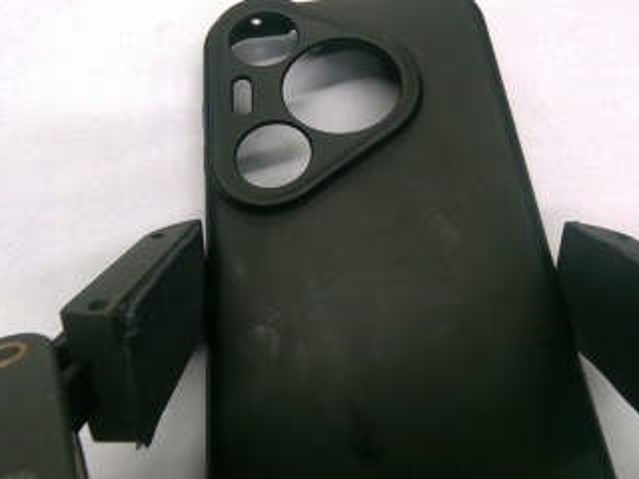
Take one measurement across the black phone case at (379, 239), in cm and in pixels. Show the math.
Actual size: about 6.8 cm
Edge pixels: (207, 241), (543, 238)
Apparent size = sqrt((543 - 207)^2 + (241 - 238)^2) = 336 px
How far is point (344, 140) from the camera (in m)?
0.096
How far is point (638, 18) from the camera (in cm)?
13.0
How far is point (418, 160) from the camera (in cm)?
9.1
